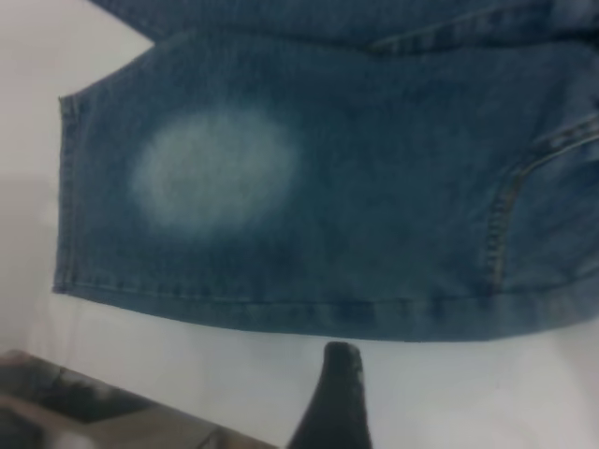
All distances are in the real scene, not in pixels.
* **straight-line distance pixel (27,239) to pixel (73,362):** 131 millimetres
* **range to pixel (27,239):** 563 millimetres
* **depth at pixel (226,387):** 442 millimetres
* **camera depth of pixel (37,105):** 564 millimetres
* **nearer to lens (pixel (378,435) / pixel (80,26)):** Pixel (378,435)
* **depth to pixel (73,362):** 529 millimetres
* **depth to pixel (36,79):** 567 millimetres
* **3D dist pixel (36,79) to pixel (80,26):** 74 millimetres
